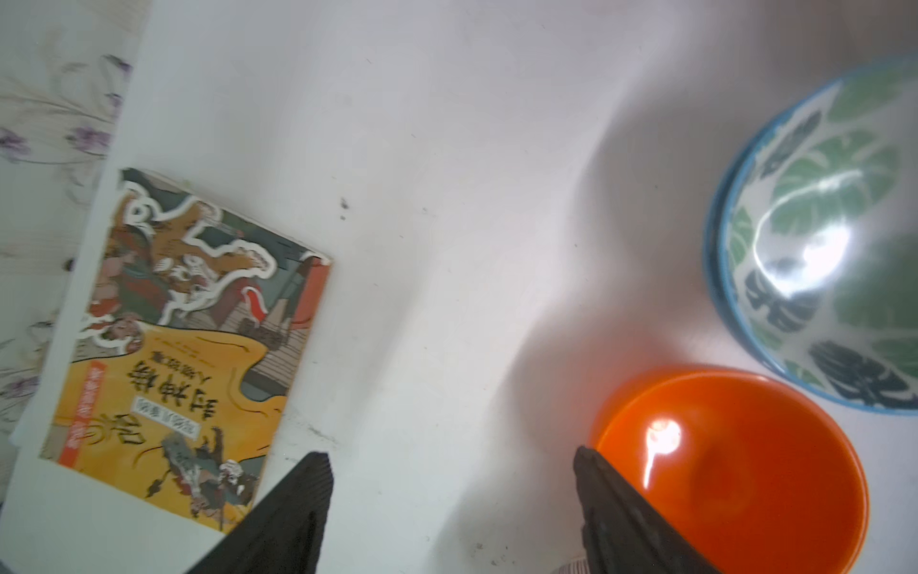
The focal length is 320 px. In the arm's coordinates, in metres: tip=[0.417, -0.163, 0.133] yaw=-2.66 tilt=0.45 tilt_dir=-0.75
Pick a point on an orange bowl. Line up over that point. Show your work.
Orange bowl: pixel (728, 449)
Where the gripper would land: (482, 355)
Gap right in the image ~ 0.134 m
Gap up in the image ~ -0.039 m
Image right, in the arm's axes = (cos(yaw), sin(yaw)) = (cos(-2.66), sin(-2.66)) = (-0.886, -0.463)
Image up, in the arm's axes = (-sin(yaw), cos(yaw)) = (0.463, -0.886)
Move = gap right * image right + gap up * image up = 0.134 * (-0.886, -0.463) + (-0.039) * (0.463, -0.886) = (-0.137, -0.027) m
New position = tip + move = (0.417, -0.163) + (-0.137, -0.027) = (0.280, -0.190) m
Length of the move = sqrt((-0.137)**2 + (-0.027)**2) = 0.140 m
Lined up before moving (within 0.02 m)? 0.140 >= 0.02, so no
